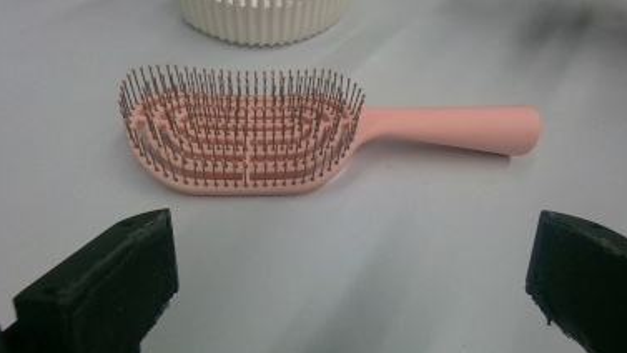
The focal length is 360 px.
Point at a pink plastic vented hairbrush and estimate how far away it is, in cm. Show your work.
Pixel: (236, 134)
Opposite edges: (127, 130), (539, 130)
Size in the image = 539 - 127 = 412 px
Real size ≈ 22.0 cm
Depth = focal length × real size / size in the image = 360 × 22.0 / 412 = 19.2 cm
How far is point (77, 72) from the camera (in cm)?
22.9
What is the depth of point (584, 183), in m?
0.22
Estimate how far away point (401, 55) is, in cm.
27.5
